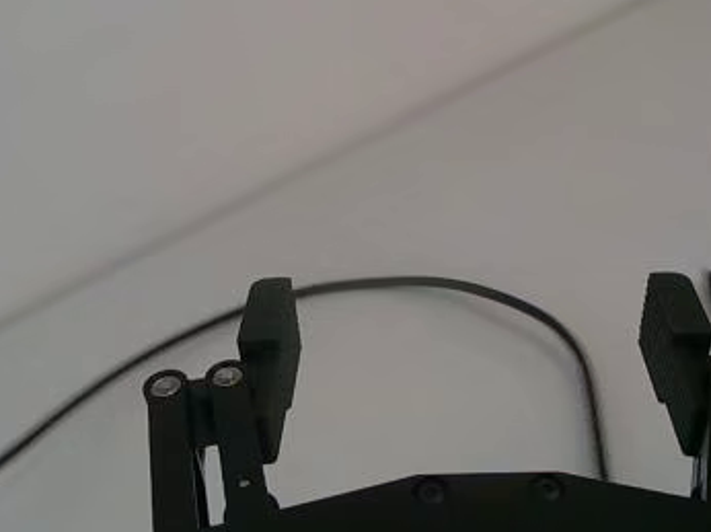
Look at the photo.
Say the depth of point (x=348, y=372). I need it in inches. 14.1 inches.
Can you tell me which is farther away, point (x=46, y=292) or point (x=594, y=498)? Point (x=46, y=292).
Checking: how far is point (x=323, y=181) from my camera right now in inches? 20.0 inches.
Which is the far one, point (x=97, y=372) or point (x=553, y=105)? Point (x=553, y=105).
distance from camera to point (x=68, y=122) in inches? 16.5 inches.
